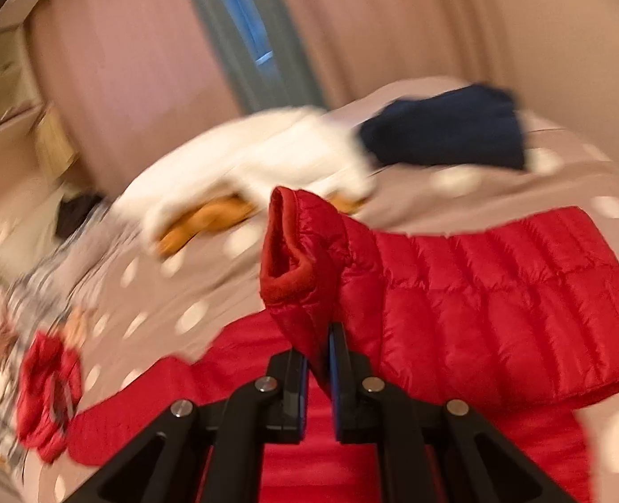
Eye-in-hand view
1. Quick one: depth of the spot at [372, 107] in mm?
827
2. Quick one: depth of the spot at [232, 318] in mm?
429
3. Quick one: depth of the spot at [388, 179] in mm?
453
4. Quick one: depth of the spot at [451, 226] in mm?
388
5. Quick one: depth of the spot at [402, 146] in mm?
449
